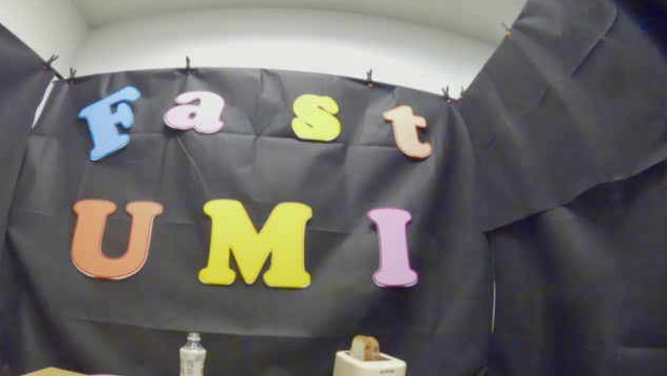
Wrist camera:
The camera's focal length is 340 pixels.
Query: Range to pixel (x=165, y=142)? Report lengths in centimeters. Roughly is fine.
Result: 107cm
Query: Determine whether pixel (x=131, y=221) is positioned at a distance of less than 200cm from the camera. Return a boolean.
Result: true
Query: How far away from the viewer does pixel (x=100, y=75) sit? Report lengths in centimeters. Roughly is fine.
Result: 111cm
Query: Estimate depth: pixel (x=200, y=203). Report lengths in centimeters. Roughly is fine.
Result: 102cm
Query: From where this photo was taken, how far away is pixel (x=409, y=188)? Report lengths in centimeters. Roughly is fine.
Result: 128cm
